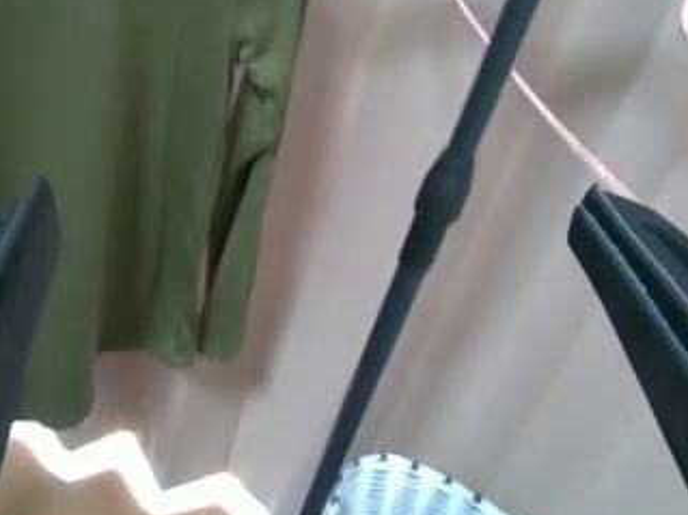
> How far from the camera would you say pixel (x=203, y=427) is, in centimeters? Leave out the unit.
109
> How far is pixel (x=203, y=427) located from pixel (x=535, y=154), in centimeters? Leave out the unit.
64
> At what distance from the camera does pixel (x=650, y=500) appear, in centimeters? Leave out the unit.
107
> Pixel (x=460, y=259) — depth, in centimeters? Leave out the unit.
88
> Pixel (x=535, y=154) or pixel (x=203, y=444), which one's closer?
pixel (x=535, y=154)
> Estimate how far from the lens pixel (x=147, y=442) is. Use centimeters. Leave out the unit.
112
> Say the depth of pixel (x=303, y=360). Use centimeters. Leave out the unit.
99
